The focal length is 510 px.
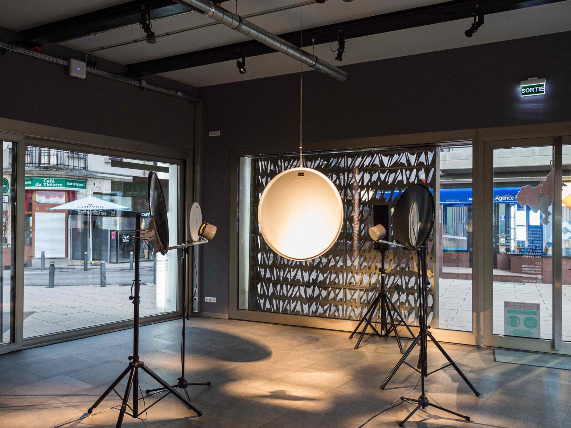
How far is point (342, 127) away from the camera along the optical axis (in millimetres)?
6741

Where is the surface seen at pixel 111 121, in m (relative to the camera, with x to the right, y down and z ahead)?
(-2.22, -1.18, 6.37)

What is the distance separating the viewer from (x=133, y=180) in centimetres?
677

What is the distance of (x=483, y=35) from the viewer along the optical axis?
5661 mm

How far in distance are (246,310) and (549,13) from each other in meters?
5.15

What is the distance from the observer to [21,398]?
3907 millimetres

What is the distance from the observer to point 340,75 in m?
5.97

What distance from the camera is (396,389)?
4368 mm

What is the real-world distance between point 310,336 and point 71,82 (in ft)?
13.9

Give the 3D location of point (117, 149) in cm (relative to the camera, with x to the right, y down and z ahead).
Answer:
(-219, -84, 651)

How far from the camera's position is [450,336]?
609 centimetres

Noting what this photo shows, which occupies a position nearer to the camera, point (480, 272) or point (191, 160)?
point (480, 272)

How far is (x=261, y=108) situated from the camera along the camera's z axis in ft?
23.8

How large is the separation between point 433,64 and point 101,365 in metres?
5.03

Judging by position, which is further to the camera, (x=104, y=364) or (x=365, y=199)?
(x=365, y=199)

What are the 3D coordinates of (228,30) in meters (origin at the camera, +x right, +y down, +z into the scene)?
(-0.63, -2.01, 5.55)

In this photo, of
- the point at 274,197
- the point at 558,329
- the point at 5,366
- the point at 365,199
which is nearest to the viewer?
the point at 274,197

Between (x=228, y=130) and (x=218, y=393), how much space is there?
436 centimetres

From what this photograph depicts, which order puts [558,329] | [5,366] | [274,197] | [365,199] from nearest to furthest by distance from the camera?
1. [274,197]
2. [5,366]
3. [558,329]
4. [365,199]

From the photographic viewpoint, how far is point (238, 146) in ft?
24.4

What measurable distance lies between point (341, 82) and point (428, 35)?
1.41 m

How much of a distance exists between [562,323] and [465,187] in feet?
6.07

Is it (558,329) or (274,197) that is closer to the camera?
(274,197)
